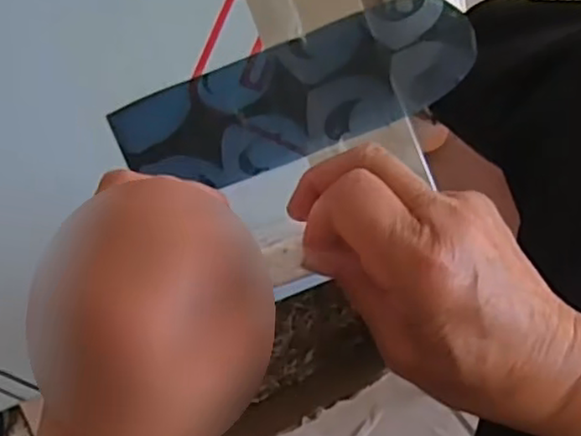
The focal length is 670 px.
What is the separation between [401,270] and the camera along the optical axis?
0.751 feet

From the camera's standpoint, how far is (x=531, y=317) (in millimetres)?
241

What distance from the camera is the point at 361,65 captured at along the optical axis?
0.36m

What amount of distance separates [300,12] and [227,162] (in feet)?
0.29

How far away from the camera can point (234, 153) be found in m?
0.35

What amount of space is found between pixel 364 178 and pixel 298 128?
0.378ft

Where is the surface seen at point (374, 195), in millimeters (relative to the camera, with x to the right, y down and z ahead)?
(30, -8, 242)

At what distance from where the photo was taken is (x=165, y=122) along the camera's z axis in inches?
13.92

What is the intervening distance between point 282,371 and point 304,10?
0.52 meters

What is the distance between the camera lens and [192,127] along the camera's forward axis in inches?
13.94

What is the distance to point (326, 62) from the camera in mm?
357

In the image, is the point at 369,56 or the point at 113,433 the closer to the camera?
the point at 113,433

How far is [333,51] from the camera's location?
0.36 metres

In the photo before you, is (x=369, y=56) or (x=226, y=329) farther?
(x=369, y=56)

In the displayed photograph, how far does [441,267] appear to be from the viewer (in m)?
0.23

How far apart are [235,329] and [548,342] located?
0.12m

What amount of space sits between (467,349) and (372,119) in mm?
159

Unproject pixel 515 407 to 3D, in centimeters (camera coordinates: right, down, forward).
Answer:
(8.1, 6.8, 24.1)

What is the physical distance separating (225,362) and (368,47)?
191 mm

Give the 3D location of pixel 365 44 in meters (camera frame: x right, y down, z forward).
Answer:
(0.041, -0.093, 0.357)
